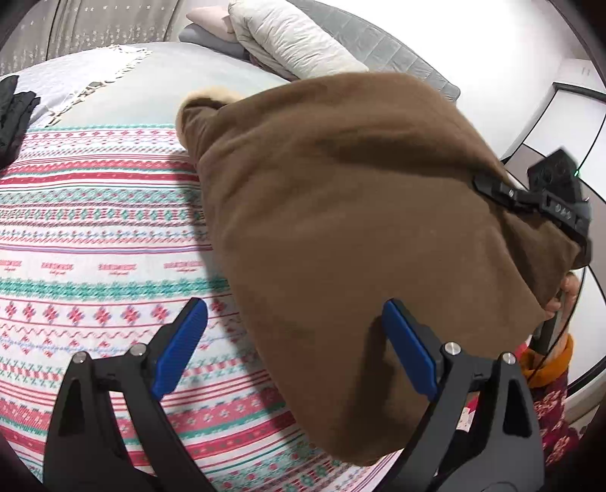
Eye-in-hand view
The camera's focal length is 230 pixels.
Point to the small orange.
I can't find the small orange in this picture.
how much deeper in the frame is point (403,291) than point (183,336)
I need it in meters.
0.034 m farther.
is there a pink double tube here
nope
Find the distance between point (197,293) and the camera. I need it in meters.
I'd say 0.186 m.
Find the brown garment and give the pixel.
(341,212)
